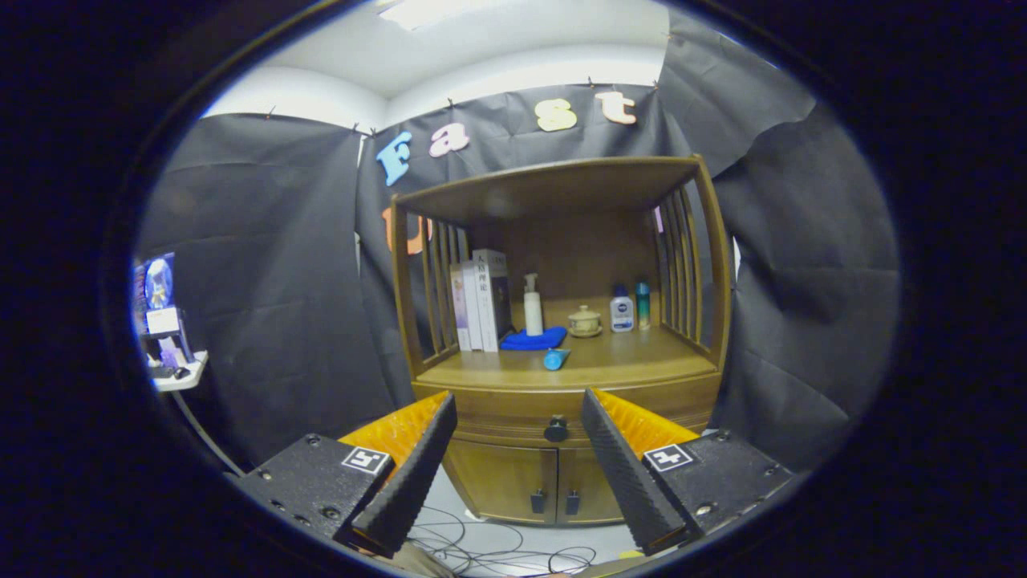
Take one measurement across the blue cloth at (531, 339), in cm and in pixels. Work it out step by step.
Actual span ~ 15.4 cm
Edge pixels: (502, 343), (565, 336)
Apparent span = sqrt((565 - 502)**2 + (343 - 336)**2) = 63 px
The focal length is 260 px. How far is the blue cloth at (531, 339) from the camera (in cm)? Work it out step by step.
Distance = focal length * actual span / apparent span = 260 * 15.4 / 63 = 63.6 cm
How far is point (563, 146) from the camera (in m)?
0.983
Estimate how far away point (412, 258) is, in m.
1.088
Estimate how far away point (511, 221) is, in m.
0.705
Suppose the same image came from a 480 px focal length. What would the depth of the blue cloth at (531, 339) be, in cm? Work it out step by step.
Distance = focal length * actual span / apparent span = 480 * 15.4 / 63 = 117.3 cm
